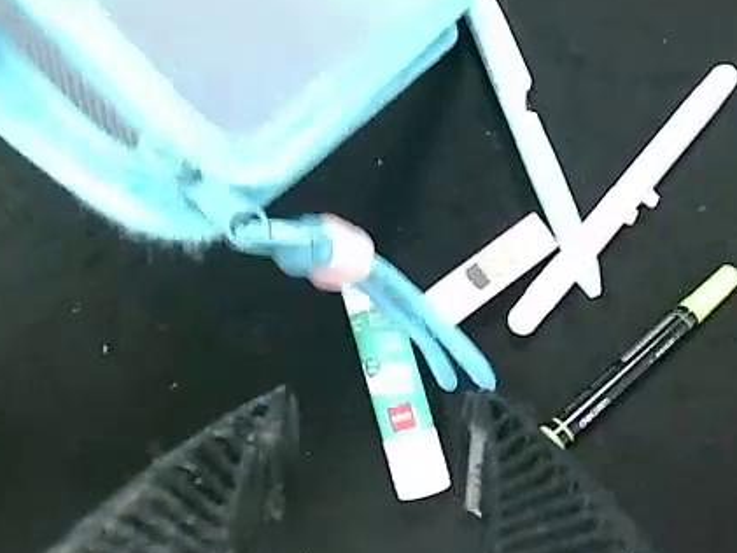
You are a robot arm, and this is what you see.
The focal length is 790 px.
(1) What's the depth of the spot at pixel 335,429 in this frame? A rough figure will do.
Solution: Around 29 cm
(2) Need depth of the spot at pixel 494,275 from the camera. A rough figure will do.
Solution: Around 31 cm
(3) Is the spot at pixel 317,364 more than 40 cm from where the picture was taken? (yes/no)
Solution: No
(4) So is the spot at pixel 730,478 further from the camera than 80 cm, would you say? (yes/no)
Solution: No
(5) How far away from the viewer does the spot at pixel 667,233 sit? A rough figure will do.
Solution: Around 32 cm
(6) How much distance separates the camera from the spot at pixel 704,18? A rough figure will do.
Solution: Around 33 cm
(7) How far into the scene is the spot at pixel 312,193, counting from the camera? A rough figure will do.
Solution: Around 30 cm
